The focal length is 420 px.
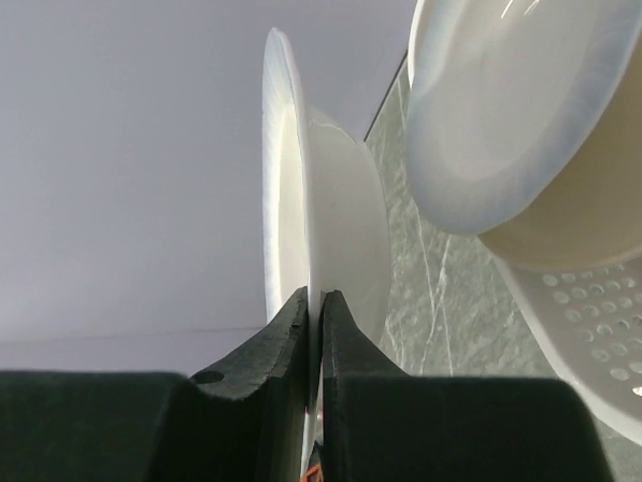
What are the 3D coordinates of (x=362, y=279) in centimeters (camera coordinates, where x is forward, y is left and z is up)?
(15.7, -1.6, -1.4)

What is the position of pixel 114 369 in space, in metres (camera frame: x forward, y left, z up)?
(1.022, 0.498, -0.310)

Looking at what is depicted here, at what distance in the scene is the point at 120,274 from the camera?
2.832 ft

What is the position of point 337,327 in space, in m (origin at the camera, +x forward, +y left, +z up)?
(0.103, -0.004, -0.021)

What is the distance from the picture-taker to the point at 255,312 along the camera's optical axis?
43.91 inches

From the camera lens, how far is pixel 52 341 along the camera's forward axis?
1.022 m

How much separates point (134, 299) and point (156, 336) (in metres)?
0.187

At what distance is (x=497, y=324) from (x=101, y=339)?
0.998 m

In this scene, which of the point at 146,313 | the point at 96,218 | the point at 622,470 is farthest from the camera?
the point at 146,313

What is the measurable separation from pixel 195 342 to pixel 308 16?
0.875m

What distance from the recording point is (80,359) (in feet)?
3.331

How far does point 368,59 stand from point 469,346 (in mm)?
383

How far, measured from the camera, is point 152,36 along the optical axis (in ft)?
1.572

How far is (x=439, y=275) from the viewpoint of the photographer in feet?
1.478

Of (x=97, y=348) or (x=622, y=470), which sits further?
(x=97, y=348)

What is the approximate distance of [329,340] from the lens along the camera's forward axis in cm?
9.5

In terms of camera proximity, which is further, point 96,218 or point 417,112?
point 96,218

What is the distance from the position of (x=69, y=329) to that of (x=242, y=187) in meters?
0.629

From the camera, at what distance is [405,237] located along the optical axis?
0.520 meters

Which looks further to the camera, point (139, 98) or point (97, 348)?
point (97, 348)

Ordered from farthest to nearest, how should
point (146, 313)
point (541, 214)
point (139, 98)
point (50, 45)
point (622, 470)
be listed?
point (146, 313) → point (139, 98) → point (50, 45) → point (622, 470) → point (541, 214)

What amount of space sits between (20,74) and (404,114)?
1.478ft

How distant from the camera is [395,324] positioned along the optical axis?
1.779ft
